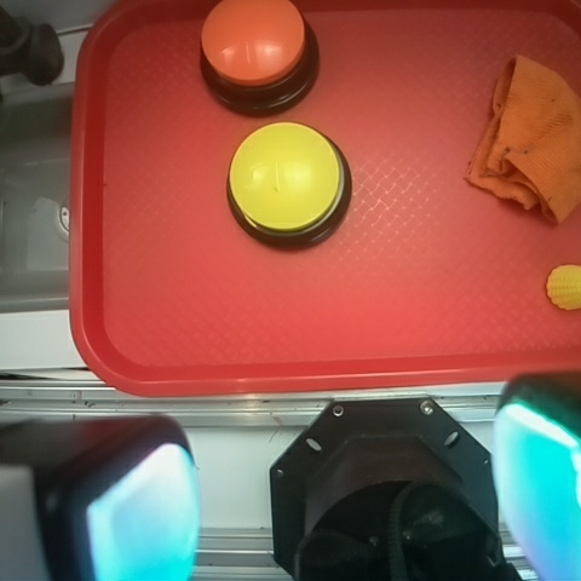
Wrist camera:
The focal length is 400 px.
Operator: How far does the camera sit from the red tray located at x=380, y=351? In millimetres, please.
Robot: About 287 millimetres
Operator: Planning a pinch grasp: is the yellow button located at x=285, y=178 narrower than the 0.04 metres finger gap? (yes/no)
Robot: No
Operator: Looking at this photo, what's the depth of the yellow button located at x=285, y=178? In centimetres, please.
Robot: About 25.3 centimetres
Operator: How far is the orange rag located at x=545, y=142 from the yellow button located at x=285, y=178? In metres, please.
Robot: About 0.175 metres
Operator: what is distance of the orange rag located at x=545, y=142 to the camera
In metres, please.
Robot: About 0.262 metres
